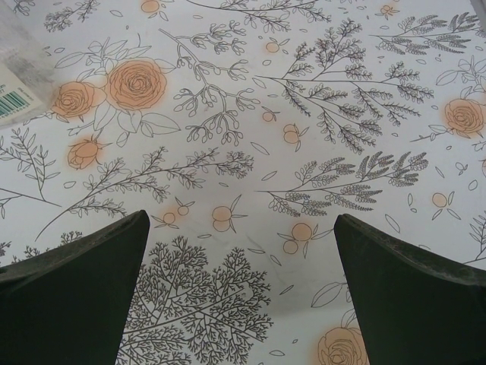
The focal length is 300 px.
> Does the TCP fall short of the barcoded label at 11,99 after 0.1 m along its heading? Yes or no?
no
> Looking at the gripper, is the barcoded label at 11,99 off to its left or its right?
left
